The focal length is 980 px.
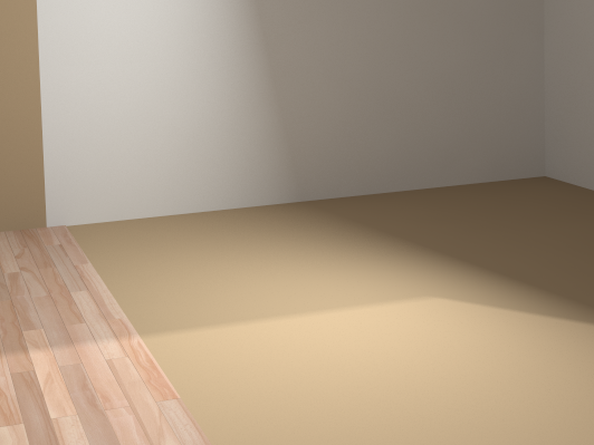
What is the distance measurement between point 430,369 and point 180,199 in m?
2.57

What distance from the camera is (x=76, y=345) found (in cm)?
382

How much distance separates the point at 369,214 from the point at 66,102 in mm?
1844

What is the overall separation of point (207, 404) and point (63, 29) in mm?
2779

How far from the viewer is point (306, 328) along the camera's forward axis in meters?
4.00

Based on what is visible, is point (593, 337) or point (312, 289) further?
point (312, 289)

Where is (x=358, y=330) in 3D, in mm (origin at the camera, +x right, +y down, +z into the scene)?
(234, 408, 3972)

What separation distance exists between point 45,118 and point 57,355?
2.06 m

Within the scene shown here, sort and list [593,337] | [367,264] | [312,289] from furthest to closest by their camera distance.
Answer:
[367,264], [312,289], [593,337]

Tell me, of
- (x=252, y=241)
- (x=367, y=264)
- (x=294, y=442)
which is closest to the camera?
(x=294, y=442)

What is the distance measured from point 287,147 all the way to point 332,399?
9.30 ft

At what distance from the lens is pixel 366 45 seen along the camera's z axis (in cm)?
605

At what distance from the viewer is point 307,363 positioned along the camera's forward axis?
366cm

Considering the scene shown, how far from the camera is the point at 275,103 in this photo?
5.90m

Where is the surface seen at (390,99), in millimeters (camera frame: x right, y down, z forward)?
(585, -767, 6191)

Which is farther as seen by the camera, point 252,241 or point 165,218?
point 165,218

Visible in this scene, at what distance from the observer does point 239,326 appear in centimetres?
402

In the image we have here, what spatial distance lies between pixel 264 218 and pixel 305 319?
5.57ft

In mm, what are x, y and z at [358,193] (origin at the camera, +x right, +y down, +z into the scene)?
(383, -186, 6251)

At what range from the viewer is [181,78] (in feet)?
18.5

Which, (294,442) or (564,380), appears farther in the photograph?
(564,380)

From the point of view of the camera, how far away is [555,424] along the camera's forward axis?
3.20 metres

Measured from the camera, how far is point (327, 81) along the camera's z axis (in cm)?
600
